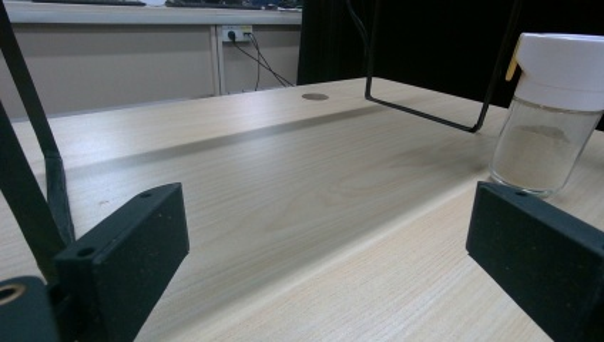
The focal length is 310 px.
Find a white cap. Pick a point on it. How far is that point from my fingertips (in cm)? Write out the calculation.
Where the fingertips would meet: pixel (328, 191), depth ~ 11.4 cm
White cap: pixel (560, 59), depth ~ 25.2 cm
Forward = object depth - fingertip depth = 25.2 - 11.4 = 13.8 cm
Right of the fingertips ~ 20.3 cm
Down from the fingertips ~ -10.0 cm
Distance = sqrt(forward**2 + right**2 + down**2) = sqrt(13.8**2 + 20.3**2 + (-10.0)**2) = 26.5 cm
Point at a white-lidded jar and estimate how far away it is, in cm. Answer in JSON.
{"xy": [556, 107], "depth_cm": 26.4}
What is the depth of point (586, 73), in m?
0.247
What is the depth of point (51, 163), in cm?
31.8
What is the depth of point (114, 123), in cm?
45.7
